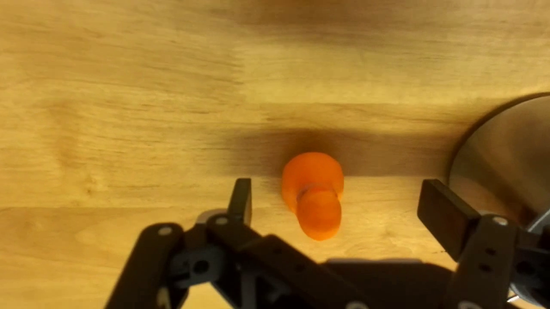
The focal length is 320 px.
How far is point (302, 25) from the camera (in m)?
0.152
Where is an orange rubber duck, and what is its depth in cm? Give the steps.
Position in the image: (312, 183)
Edge pixels: (312, 152), (312, 238)
Span in the image = 238 - 152 = 86 px
True span: about 4.8 cm
Distance from the camera = focal length * true span / span in the image = 320 * 4.8 / 86 = 17.9 cm
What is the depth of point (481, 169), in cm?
16.1
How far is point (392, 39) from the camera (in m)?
0.156
